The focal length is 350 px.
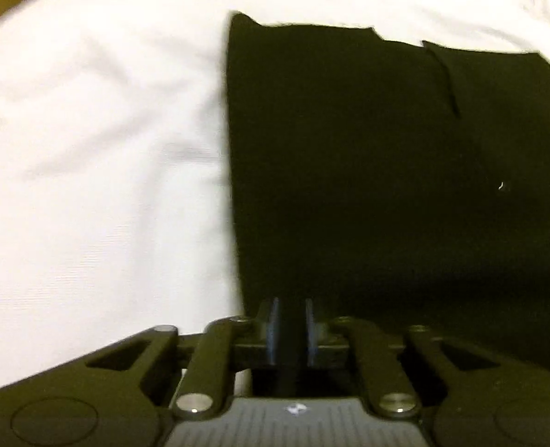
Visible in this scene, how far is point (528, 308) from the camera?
159mm

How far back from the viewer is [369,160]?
21.9 centimetres

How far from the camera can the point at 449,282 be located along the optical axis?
175 millimetres

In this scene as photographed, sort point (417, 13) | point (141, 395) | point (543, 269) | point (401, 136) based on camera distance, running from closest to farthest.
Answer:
point (141, 395), point (543, 269), point (401, 136), point (417, 13)

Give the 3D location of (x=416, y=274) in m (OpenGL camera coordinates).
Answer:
(0.077, -0.028, -0.179)

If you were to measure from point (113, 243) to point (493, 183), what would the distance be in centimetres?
25.3

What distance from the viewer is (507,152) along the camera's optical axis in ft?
0.733

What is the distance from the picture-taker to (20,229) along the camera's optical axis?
7.70 inches

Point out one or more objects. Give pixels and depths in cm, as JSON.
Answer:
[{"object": "black garment", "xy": [396, 178], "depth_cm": 21.0}, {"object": "white bed sheet", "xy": [94, 155], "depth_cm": 22.7}]

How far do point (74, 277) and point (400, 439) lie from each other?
0.193m

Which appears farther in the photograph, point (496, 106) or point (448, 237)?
point (496, 106)

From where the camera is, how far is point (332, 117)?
23.7 centimetres

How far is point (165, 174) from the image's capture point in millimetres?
220

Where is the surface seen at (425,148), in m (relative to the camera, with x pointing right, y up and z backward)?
(0.104, 0.053, -0.223)

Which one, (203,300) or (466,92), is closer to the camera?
(203,300)

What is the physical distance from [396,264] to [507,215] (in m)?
0.093

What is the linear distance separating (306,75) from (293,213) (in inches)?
4.88

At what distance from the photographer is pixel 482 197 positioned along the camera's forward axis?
0.203m
